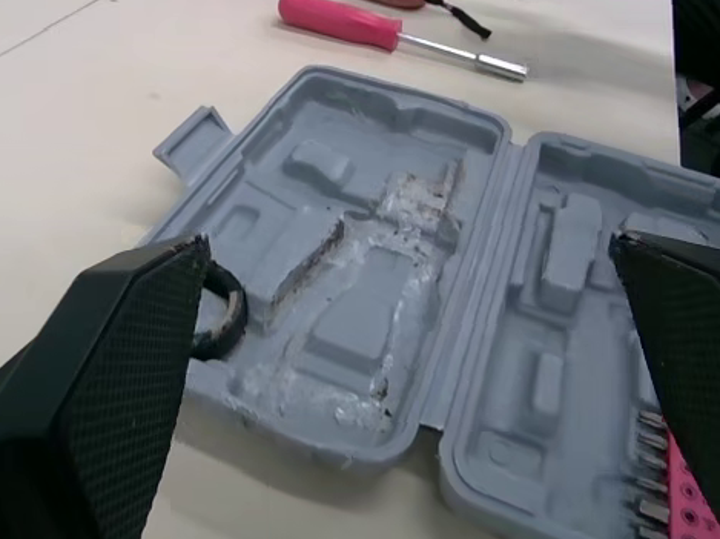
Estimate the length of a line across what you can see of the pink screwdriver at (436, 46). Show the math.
Real size ~ 17.3 cm
Edge pixels: (278, 3), (527, 72)
Size in pixels = sqrt((527 - 278)**2 + (72 - 3)**2) = 258 px
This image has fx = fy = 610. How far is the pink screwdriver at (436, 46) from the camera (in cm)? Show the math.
Distance from the camera = focal length * real size / size in pixels = 610 * 17.3 / 258 = 40.9 cm
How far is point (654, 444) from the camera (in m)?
0.195
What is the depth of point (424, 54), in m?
0.409
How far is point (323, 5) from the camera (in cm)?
40.7
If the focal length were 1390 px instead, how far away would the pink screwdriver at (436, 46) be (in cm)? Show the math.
Distance from the camera = focal length * real size / size in pixels = 1390 * 17.3 / 258 = 93.2 cm
